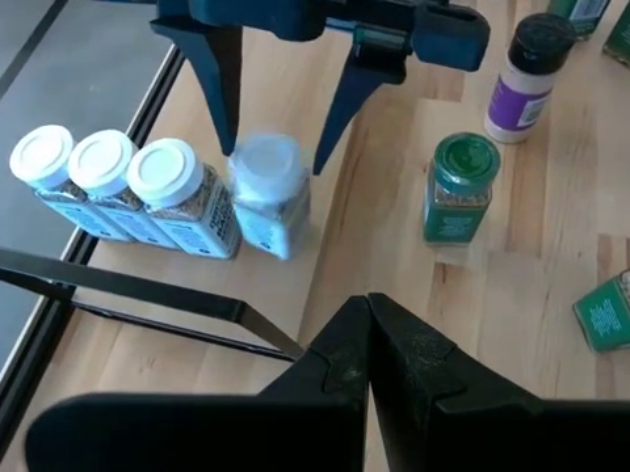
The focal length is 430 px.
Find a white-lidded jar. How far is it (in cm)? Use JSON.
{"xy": [41, 151], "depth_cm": 28.1}
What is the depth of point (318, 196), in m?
0.364
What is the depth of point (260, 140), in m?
0.258
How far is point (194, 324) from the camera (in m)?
0.331
